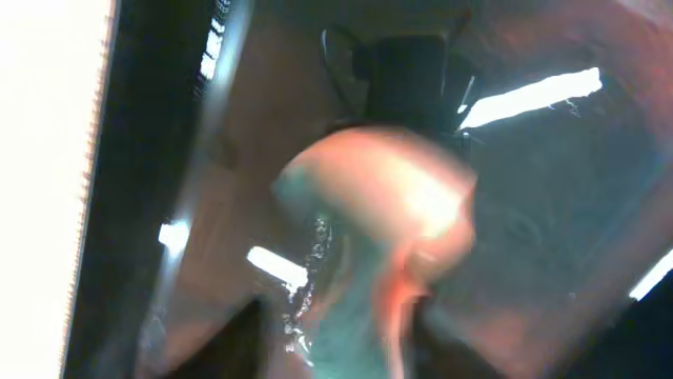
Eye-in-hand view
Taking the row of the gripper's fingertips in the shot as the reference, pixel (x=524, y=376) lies below it.
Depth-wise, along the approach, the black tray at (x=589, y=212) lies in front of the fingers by 2.9 centimeters.
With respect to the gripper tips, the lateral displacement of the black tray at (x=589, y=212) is 8.6 centimeters right.
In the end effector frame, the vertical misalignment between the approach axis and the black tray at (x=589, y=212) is 1.5 centimeters up.
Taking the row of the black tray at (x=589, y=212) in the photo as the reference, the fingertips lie below it.
